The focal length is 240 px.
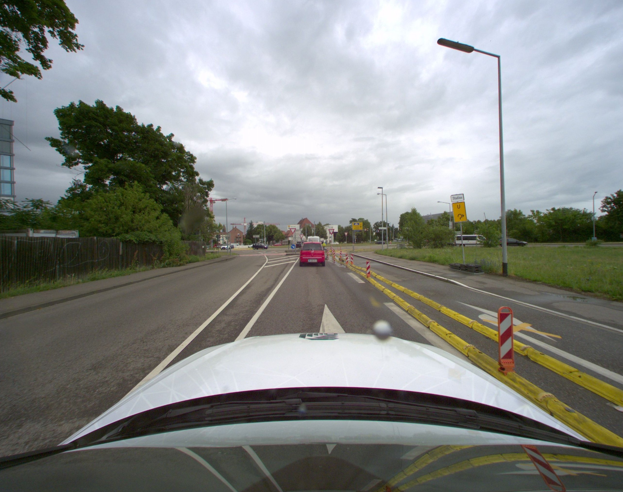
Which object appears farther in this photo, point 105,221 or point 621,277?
point 105,221

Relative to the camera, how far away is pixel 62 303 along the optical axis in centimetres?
742

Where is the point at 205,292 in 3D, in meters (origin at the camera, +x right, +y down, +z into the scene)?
(-3.47, 1.51, 7.84)

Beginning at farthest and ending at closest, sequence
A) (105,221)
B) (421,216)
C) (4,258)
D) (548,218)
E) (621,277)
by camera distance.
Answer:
(548,218), (421,216), (105,221), (4,258), (621,277)

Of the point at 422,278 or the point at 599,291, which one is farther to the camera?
the point at 422,278

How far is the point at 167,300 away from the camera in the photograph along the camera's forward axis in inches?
273

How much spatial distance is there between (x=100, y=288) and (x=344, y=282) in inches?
365

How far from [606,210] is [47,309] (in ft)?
257

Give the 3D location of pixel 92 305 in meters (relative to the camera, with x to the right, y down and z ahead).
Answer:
(-6.15, 1.64, 6.75)

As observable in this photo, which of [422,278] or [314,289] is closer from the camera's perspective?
[314,289]

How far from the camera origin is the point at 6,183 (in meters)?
50.7

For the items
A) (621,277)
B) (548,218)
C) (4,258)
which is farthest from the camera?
(548,218)

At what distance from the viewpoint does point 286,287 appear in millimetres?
8054

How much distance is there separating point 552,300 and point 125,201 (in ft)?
76.7

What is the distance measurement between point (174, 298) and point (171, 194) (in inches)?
995

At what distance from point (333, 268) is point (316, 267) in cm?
113

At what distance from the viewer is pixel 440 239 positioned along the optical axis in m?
32.0

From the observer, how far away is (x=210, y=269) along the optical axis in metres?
15.9

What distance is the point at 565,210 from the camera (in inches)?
2080

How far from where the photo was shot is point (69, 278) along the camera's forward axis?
1040 centimetres

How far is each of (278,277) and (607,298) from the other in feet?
32.1

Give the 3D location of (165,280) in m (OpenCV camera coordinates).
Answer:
(-6.89, 1.59, 11.29)

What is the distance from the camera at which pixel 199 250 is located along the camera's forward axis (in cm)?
2556
